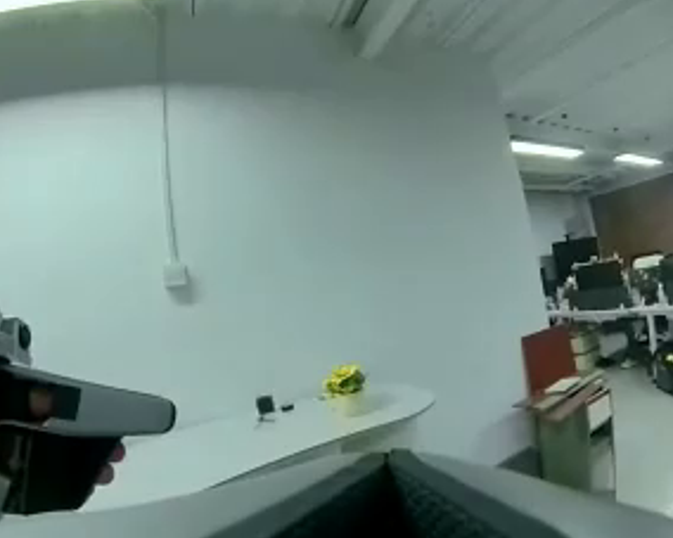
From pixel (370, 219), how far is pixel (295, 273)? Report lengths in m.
About 0.45 m.
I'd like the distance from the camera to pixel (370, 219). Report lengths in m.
About 1.66 m.
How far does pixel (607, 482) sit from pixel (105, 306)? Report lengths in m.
About 2.53 m.
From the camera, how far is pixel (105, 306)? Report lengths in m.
About 1.27 m.
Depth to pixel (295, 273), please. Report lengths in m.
About 1.52 m.
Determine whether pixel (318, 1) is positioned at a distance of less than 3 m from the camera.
Yes.
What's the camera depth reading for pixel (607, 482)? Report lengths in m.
About 1.42 m.
